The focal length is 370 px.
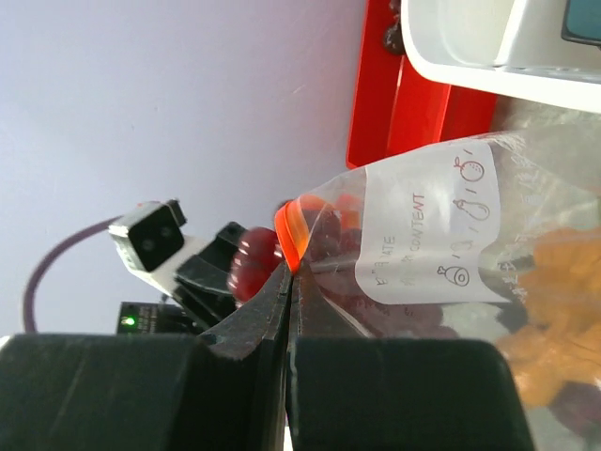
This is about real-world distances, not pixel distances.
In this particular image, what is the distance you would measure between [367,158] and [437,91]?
185 millimetres

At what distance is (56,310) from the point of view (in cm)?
70.1

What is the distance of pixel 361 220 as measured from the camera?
6.54 inches

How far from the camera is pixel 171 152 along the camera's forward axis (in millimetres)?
660

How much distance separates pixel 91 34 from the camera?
1.874 ft

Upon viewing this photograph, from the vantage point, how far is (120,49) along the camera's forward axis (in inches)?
23.16

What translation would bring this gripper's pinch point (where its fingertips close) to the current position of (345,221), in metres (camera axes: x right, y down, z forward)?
(0.022, -0.020, 0.013)

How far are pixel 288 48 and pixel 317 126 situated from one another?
0.14m

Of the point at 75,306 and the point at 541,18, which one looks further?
the point at 75,306

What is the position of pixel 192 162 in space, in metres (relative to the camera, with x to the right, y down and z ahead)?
(-0.210, -0.114, 0.675)

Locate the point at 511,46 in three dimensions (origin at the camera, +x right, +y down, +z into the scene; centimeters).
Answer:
(15.3, -13.4, 27.4)

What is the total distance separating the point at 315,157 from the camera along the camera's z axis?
0.72m

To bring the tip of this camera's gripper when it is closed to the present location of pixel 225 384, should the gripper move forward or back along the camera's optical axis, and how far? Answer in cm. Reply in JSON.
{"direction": "back", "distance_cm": 10.3}

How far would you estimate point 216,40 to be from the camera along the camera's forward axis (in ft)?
2.02

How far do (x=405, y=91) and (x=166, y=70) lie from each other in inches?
15.99

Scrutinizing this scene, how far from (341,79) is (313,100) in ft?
0.21

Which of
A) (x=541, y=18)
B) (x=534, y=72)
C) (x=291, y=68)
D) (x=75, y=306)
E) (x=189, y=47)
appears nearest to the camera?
(x=534, y=72)

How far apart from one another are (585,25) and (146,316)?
0.38m

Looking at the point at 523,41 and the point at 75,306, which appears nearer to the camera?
the point at 523,41

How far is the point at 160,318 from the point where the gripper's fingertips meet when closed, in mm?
210

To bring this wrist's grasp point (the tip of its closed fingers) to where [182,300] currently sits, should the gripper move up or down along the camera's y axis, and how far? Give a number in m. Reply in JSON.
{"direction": "down", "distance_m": 0.037}

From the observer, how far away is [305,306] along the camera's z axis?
0.311ft

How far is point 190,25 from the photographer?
1.965 ft

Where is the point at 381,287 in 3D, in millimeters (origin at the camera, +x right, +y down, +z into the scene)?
(32, 27, 158)

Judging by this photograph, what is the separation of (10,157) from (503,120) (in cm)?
73.8

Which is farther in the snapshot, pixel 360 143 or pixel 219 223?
pixel 219 223

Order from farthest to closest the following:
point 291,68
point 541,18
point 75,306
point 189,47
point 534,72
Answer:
point 75,306
point 291,68
point 189,47
point 541,18
point 534,72
